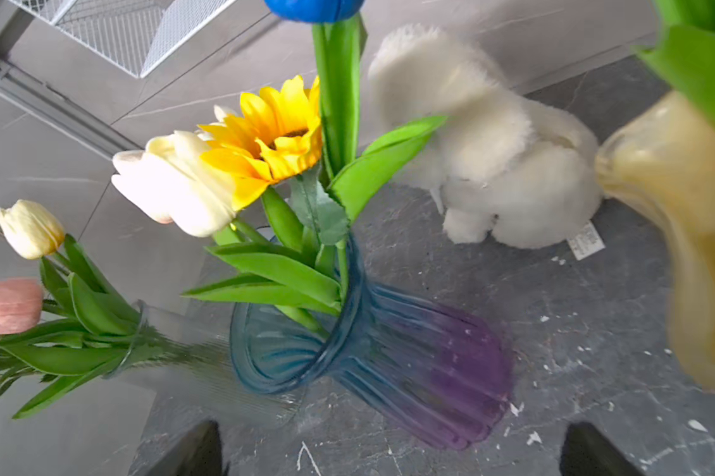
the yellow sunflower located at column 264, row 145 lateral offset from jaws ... 6.2 cm left
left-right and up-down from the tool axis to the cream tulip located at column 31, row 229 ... 28.6 cm left, then 7.9 cm down
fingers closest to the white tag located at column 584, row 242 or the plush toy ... The plush toy
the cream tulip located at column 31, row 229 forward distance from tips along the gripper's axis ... 21.7 cm
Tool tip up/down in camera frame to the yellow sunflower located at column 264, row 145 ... Up
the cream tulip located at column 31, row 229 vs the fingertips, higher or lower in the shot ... Higher
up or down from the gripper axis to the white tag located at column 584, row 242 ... Down
